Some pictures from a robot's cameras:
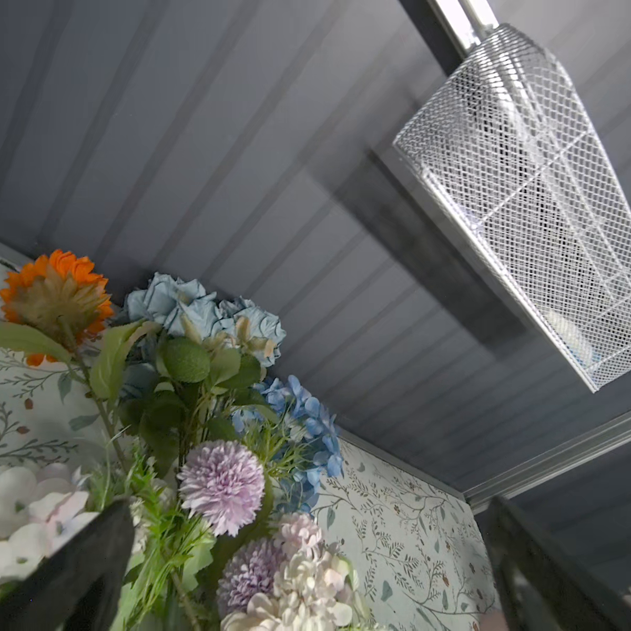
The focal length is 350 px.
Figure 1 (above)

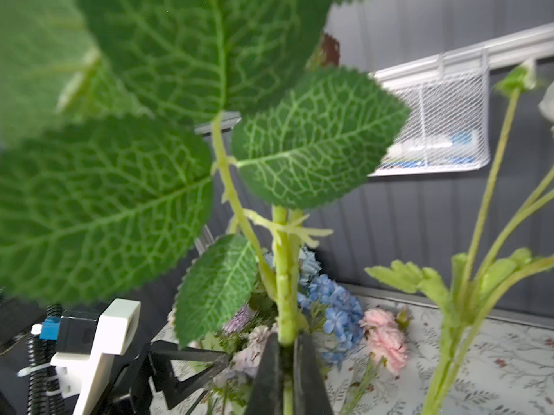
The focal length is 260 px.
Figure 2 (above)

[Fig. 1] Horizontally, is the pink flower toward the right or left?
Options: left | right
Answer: left
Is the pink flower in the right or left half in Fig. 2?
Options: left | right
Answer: right
